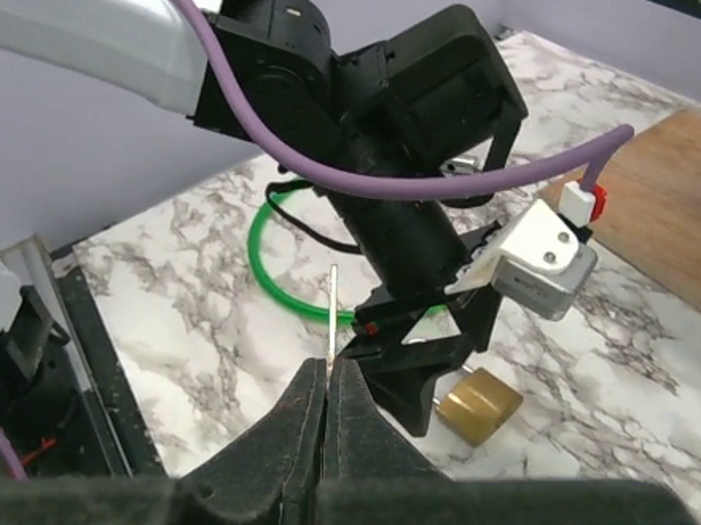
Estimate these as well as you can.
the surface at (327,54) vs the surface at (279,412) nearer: surface at (279,412)
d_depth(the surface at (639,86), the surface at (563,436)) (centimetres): 31.2
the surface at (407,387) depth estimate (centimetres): 37.8
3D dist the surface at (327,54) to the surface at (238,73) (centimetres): 5.1
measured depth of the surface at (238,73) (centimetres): 30.3
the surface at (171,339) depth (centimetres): 62.2
